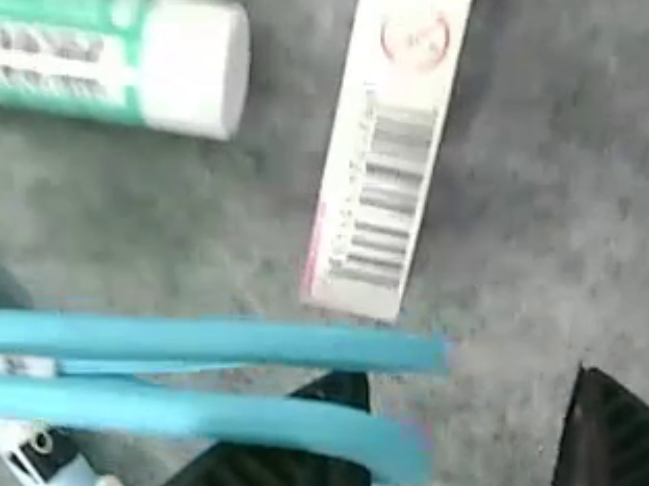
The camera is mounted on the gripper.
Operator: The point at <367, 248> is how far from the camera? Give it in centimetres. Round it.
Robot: The camera is 14 cm from the point at <367, 248>.
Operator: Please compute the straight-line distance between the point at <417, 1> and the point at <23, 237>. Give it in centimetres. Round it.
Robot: Just about 8 cm.
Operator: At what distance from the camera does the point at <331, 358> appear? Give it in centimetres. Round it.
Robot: I'd say 11 cm.
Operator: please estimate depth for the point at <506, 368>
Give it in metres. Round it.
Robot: Roughly 0.16 m.
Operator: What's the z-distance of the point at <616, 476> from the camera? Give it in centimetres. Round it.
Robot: Maybe 10 cm.
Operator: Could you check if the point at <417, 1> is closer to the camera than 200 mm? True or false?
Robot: true
